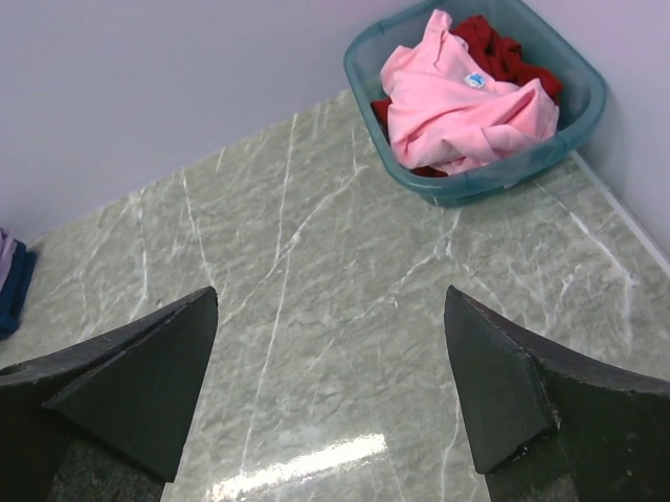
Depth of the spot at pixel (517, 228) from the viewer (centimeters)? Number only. 47.4
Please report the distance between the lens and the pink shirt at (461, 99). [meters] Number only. 0.517
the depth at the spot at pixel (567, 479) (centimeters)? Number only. 7.0
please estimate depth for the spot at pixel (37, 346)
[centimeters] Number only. 67.1
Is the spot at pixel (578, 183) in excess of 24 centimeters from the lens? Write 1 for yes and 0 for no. 1
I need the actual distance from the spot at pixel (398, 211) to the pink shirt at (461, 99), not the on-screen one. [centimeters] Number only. 16.1
